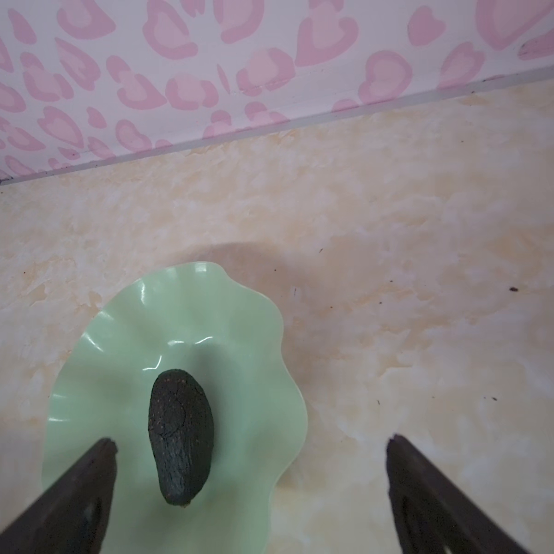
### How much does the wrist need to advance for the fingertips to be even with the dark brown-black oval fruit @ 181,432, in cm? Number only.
9.9

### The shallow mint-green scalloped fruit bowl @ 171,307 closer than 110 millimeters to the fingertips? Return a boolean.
false

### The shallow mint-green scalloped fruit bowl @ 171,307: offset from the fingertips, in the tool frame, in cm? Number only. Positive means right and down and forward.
(-7.0, 7.4, 19.5)

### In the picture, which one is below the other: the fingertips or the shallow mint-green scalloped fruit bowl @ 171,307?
the fingertips

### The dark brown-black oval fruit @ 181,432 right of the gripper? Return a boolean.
false

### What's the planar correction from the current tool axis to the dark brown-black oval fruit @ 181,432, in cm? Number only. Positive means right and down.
(-4.8, 11.6)

